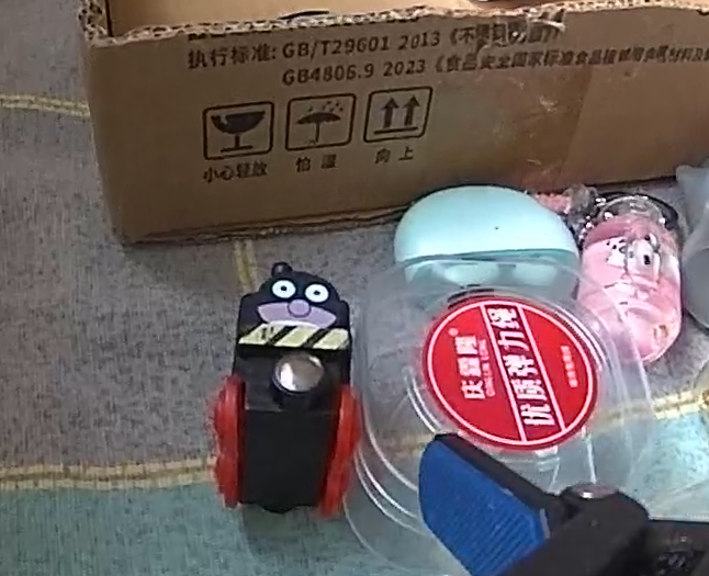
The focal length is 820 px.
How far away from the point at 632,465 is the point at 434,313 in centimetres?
6.2

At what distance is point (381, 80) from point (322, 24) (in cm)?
2.8

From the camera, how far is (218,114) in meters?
0.22

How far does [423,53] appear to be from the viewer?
0.23 meters

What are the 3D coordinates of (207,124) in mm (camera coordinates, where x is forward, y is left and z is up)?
(224, 41, 46)

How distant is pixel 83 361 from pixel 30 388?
1.7 centimetres

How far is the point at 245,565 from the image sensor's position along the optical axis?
193 millimetres

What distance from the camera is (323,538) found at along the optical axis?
0.658 ft

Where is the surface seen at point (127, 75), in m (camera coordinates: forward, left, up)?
(0.203, 0.058, 0.056)

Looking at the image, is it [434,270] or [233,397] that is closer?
[233,397]

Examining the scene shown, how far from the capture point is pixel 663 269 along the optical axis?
24.5cm

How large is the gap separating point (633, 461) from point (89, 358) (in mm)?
149

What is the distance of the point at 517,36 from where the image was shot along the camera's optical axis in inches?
9.16

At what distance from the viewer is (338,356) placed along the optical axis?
17.8 centimetres

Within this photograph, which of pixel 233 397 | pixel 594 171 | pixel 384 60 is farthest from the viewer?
pixel 594 171

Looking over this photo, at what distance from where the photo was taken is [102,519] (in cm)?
19.4

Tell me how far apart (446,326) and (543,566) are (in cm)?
11.9

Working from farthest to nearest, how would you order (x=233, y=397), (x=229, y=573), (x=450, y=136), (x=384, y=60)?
(x=450, y=136), (x=384, y=60), (x=229, y=573), (x=233, y=397)

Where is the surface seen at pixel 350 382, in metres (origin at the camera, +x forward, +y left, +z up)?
(0.179, 0.001, -0.021)

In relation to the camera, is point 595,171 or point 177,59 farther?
point 595,171

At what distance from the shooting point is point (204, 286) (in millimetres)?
248

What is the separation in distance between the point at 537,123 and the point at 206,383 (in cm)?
13.5

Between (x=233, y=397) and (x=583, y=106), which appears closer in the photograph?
(x=233, y=397)
